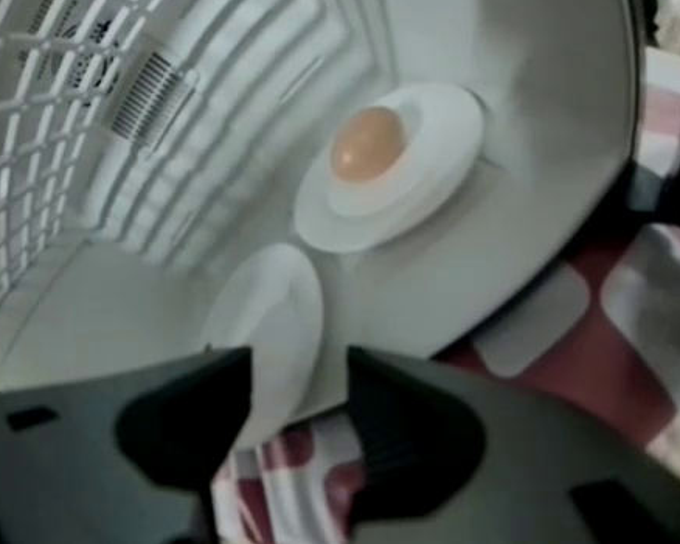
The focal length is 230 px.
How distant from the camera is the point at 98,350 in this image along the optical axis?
141mm

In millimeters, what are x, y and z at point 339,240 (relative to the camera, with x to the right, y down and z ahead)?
(0, -19, 144)

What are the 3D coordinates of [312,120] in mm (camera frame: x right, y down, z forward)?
(-22, -145, 196)

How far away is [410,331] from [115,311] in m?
0.264

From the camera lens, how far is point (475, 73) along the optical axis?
10.3cm

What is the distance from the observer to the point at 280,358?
15.1cm

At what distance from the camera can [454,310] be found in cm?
10.3

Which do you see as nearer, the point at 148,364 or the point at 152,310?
the point at 148,364

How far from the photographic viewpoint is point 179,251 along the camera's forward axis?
24.4cm

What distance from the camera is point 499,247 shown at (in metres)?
0.097

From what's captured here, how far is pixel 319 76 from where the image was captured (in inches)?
6.62

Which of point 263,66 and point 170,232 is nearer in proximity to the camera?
point 263,66

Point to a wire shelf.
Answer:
(53, 48)

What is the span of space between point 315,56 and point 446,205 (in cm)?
17.4

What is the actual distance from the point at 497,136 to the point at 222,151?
221mm

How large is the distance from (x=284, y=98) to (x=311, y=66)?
39mm

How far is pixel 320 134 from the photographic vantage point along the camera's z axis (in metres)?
0.207

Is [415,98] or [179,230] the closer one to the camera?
[415,98]
